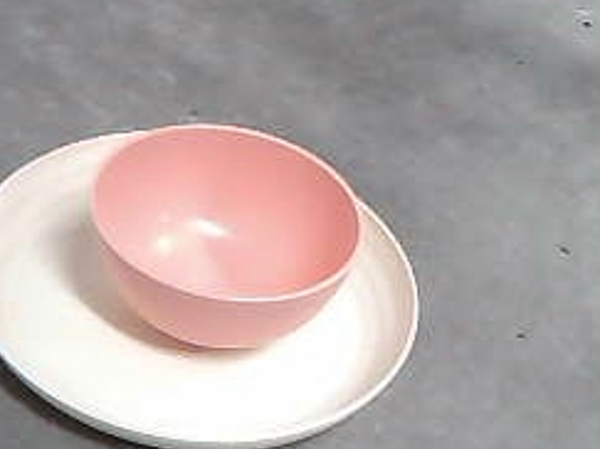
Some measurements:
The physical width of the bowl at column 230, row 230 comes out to 0.114 meters.
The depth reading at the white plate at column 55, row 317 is 0.496 meters.
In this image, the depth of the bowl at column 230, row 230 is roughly 0.548 meters.
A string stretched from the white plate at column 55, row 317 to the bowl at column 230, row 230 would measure 0.097 meters.
